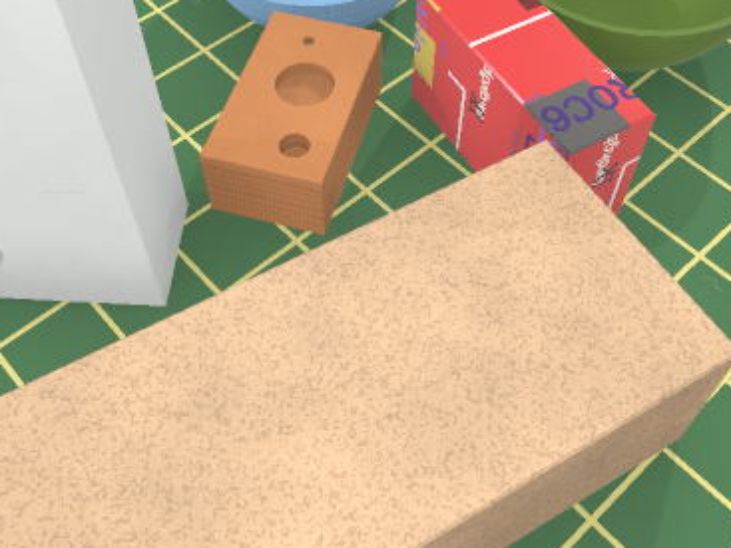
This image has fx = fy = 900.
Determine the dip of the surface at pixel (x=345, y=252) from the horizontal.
about 0 deg
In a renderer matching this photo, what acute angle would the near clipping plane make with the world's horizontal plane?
about 33 deg
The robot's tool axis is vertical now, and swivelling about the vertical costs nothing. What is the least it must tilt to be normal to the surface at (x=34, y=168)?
about 90 deg
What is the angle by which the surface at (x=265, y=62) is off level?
about 0 deg
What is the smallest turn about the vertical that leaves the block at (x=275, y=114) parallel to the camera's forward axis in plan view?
about 16 deg
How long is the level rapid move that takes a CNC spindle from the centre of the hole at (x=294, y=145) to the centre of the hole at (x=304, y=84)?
about 3 cm
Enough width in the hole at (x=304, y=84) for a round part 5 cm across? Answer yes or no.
no
